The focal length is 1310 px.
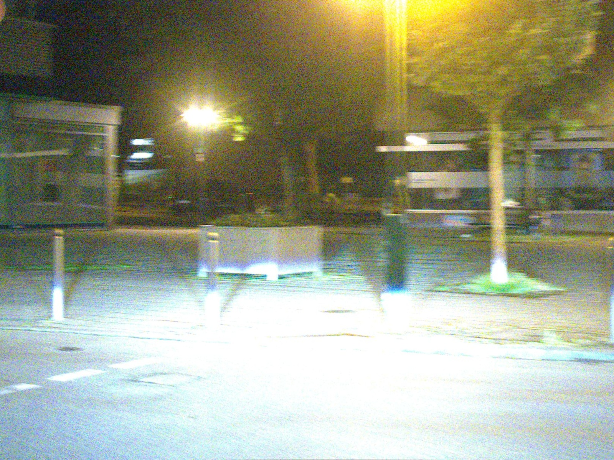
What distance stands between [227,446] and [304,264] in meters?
10.6

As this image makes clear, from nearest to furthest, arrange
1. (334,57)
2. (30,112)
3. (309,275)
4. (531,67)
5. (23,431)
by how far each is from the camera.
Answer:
(23,431) → (531,67) → (309,275) → (30,112) → (334,57)

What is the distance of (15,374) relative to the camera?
10.0 metres

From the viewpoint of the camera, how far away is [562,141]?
132 ft

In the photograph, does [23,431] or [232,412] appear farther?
[232,412]

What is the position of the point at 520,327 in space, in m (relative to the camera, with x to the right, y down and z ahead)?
(2.07, 0.94, 12.74)

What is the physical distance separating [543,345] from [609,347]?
1.82 ft

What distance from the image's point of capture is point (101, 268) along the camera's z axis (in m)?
20.1

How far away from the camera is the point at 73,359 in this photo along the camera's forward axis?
35.4 ft

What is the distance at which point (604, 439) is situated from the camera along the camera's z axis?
792 centimetres

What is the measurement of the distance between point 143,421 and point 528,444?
2.34 m

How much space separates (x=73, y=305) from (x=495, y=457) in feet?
25.1

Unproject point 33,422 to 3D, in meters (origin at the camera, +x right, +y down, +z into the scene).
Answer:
(-1.70, 1.19, 8.18)

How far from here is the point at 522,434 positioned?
26.3 ft

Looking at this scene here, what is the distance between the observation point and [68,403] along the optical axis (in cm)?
890

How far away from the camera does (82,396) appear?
29.9 feet

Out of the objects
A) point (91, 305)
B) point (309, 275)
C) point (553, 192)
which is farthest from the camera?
point (553, 192)

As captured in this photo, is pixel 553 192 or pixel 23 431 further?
pixel 553 192

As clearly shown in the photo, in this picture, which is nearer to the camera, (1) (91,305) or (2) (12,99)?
(1) (91,305)

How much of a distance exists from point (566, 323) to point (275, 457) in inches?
250

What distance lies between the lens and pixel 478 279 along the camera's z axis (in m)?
18.6

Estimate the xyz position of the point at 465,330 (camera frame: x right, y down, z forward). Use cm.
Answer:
(149, 94, 1237)

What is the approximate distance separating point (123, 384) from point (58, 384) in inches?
18.7
